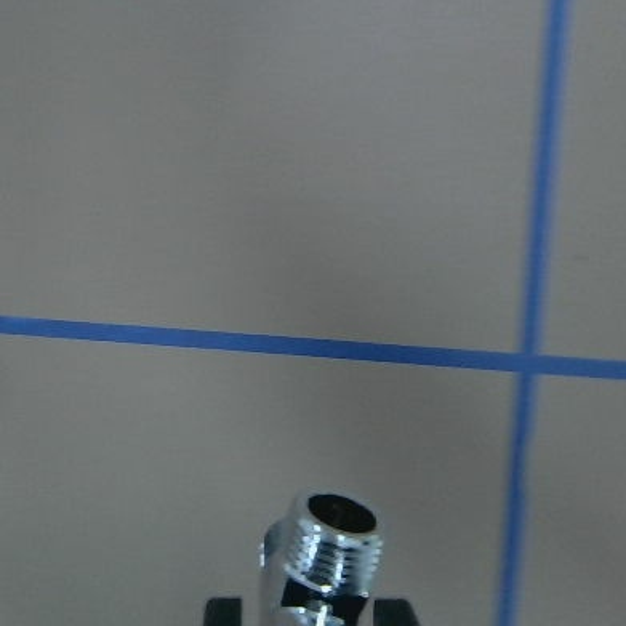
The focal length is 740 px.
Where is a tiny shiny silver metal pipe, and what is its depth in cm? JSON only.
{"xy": [337, 554], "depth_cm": 14.8}
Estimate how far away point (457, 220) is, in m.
0.365
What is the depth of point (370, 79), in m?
0.359
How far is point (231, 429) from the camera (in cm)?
39.2
